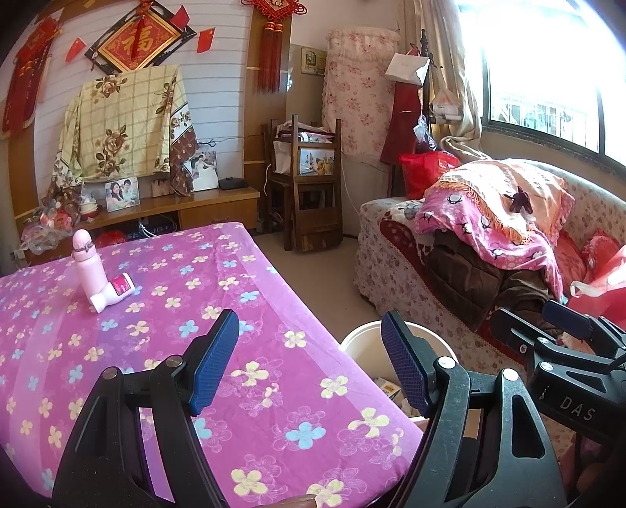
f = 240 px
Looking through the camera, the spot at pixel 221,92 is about 1388 millimetres away.
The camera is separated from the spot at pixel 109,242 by 1120 millimetres.
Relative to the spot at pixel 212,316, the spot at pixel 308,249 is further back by 1218 millimetres.
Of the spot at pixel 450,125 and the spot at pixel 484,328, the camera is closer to the spot at pixel 484,328.
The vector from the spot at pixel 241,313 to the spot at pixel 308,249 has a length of 1217 millimetres.
